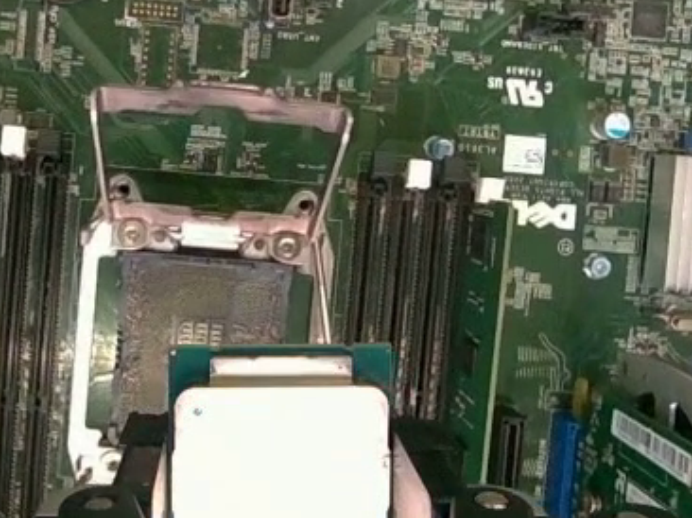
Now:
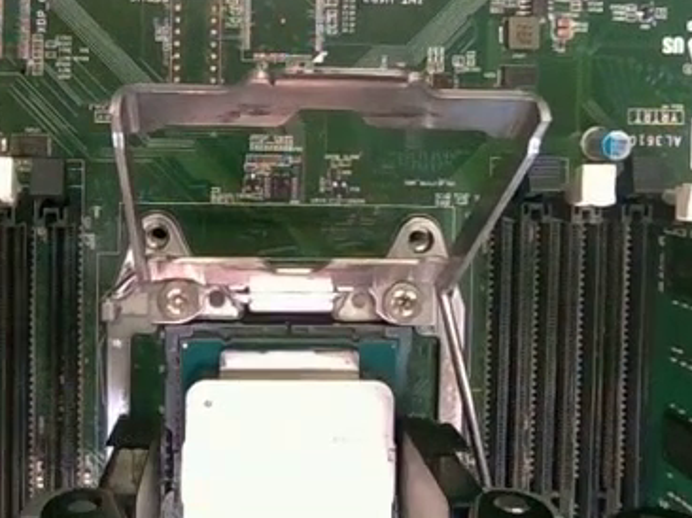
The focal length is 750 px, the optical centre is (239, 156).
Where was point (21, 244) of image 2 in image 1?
[27, 188]
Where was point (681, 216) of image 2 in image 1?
[477, 199]
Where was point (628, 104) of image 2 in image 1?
[460, 122]
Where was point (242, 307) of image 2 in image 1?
[176, 242]
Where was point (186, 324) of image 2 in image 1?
[136, 251]
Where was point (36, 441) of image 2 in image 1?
[27, 328]
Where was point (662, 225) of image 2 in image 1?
[470, 206]
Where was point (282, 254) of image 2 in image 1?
[207, 207]
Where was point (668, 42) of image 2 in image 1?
[491, 80]
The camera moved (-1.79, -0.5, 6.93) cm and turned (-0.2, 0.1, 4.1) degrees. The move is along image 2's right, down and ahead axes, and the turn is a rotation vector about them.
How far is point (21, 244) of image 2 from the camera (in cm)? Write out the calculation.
Same point in image 1: (27, 188)
Lens distortion: small
Corrected for the turn = (27, 188) rotated by (0.2, -0.1, -4.1) degrees = (28, 201)
Disparity in y = 201 − 244 = -43 px
Pixels from centre = 201 − 156 = 45 px
Depth = (focal length × move down − pixels from centre × move ahead) / disparity = (750 × (-0.5) − 45 × 6.93) / (-43) = (-375 − 311.85) / (-43) = -686.85 / (-43) = 16.0 cm
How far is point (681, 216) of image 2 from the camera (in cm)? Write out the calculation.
Same point in image 1: (477, 199)
Lens distortion: small
Corrected for the turn = (477, 199) rotated by (0.2, -0.1, -4.1) degrees = (478, 179)
Disparity in x = 478 − 681 = -203 px
Pixels from centre = 478 − 239 = 239 px
Depth = (focal length × move right − pixels from centre × move ahead) / disparity = (750 × (-1.79) − 239 × 6.93) / (-203) = (-1342.5 − 1656.27) / (-203) = -2998.77 / (-203) = 14.8 cm
